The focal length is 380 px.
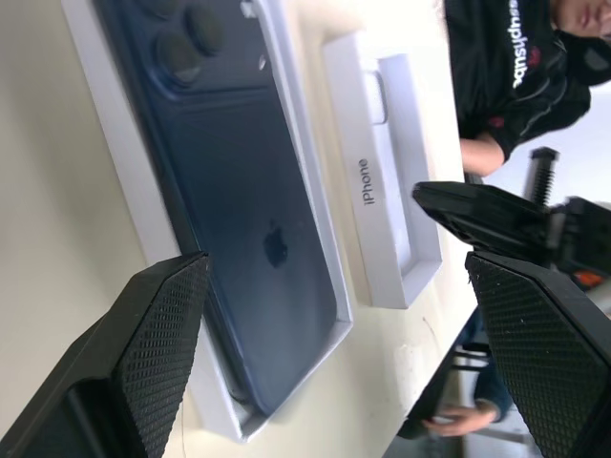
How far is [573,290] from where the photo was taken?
0.236 feet

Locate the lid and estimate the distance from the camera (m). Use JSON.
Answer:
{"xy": [372, 182], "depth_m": 0.250}

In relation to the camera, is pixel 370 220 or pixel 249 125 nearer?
pixel 249 125

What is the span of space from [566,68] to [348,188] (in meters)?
0.921

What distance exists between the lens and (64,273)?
0.112 m

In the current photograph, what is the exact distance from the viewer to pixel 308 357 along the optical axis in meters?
0.163

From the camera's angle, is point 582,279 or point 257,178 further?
point 582,279

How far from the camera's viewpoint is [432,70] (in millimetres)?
437

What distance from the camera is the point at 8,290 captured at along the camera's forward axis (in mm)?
101

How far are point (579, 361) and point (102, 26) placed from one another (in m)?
0.137

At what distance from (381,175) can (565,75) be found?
0.905 m

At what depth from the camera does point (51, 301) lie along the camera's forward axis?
10.9cm

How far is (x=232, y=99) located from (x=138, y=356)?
0.327 ft

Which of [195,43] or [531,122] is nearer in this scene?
[195,43]

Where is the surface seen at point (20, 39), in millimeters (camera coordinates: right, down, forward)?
(-81, -54, 105)

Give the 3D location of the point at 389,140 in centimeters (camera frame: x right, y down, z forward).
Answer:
(6.5, -7.0, 29.3)

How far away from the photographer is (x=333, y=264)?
19.4 centimetres

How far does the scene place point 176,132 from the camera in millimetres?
115
